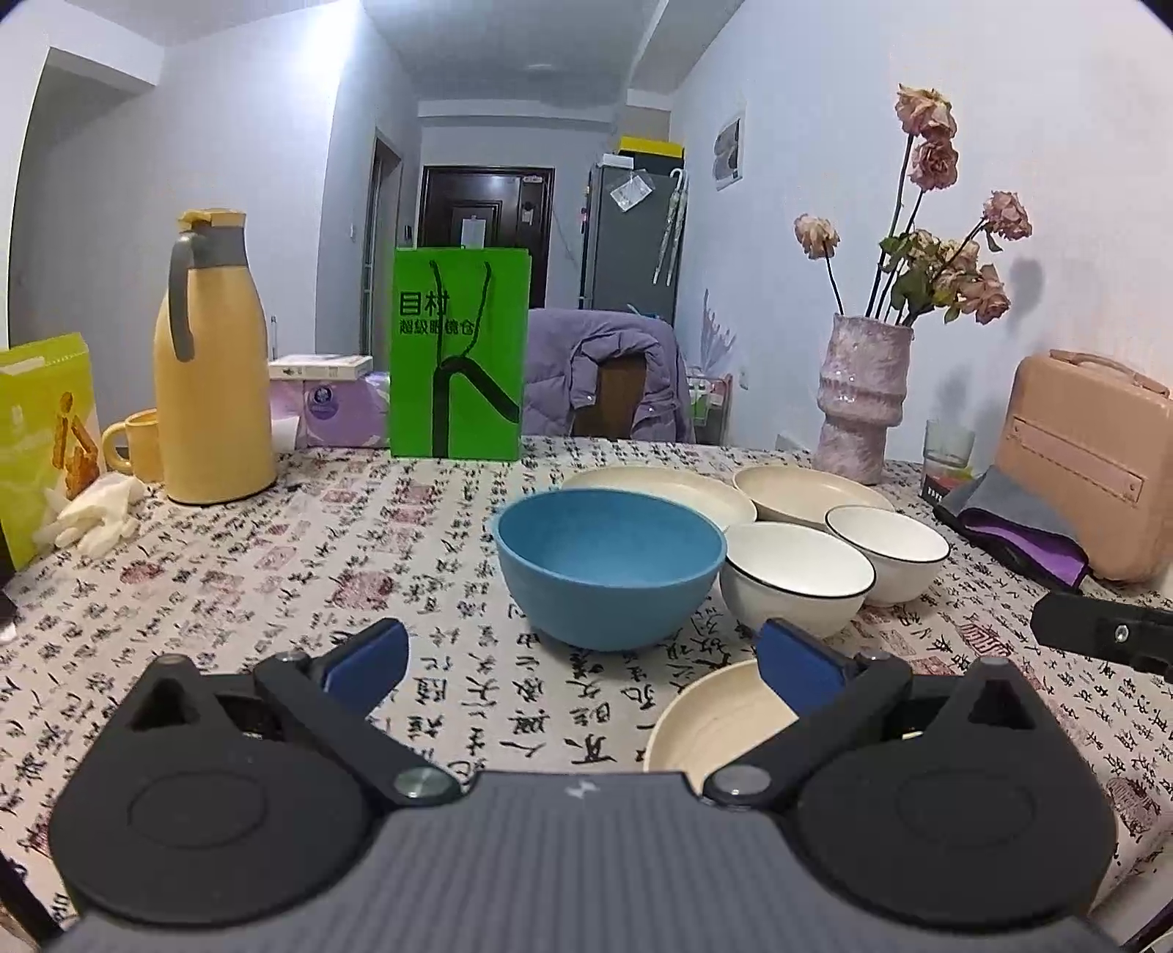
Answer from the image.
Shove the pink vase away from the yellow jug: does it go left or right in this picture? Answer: right
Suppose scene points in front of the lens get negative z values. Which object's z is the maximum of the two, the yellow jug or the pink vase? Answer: the yellow jug
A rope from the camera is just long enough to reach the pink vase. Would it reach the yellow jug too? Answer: yes
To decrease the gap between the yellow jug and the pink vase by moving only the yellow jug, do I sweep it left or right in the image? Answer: right
